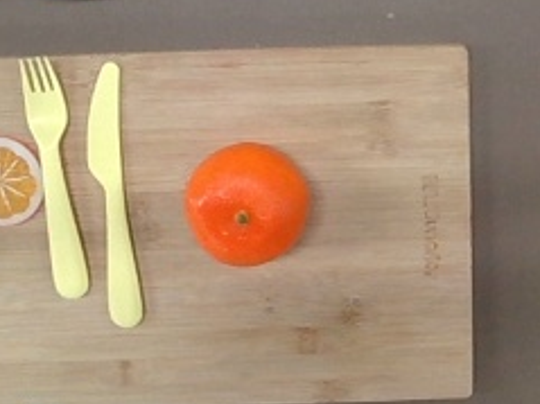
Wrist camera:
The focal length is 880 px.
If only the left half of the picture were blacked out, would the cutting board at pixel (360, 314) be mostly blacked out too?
no

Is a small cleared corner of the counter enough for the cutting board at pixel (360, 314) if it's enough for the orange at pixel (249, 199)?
no

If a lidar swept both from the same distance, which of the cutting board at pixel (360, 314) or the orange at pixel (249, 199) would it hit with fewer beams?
the orange

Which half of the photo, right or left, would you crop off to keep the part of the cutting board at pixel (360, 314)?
left

